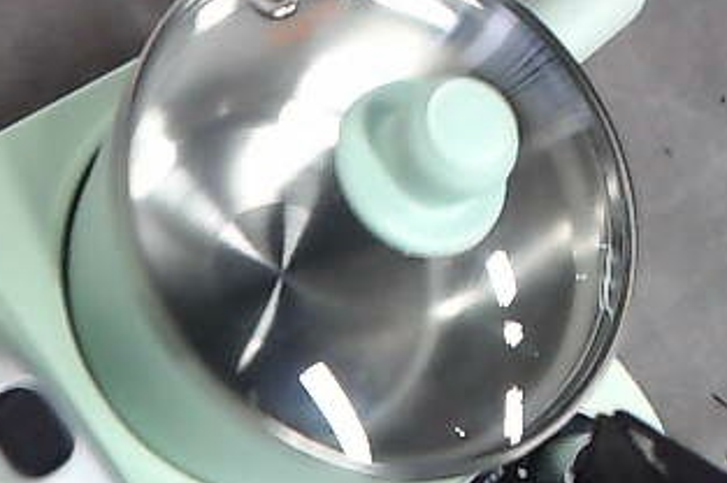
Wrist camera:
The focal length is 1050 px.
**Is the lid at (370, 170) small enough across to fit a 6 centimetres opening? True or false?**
False.

